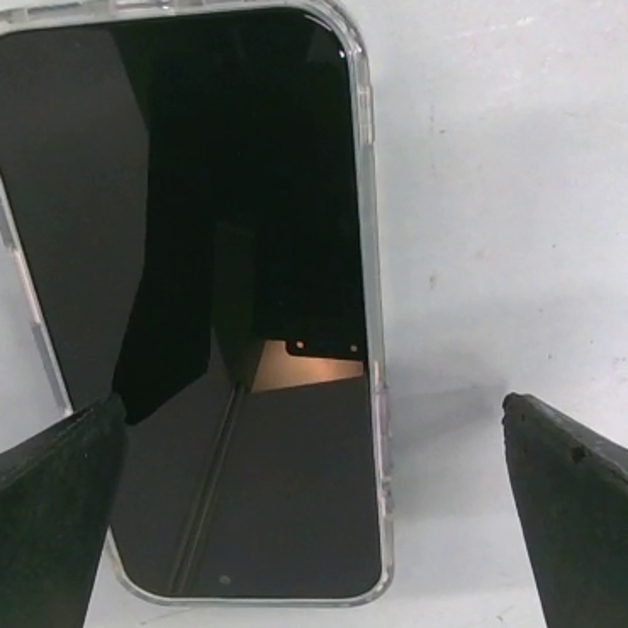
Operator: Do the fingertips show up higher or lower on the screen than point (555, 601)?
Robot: Higher.
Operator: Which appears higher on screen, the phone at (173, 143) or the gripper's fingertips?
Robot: The phone at (173, 143).
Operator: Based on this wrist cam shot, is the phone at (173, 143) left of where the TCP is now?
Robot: Yes
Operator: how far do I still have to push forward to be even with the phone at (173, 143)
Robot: About 21 millimetres.
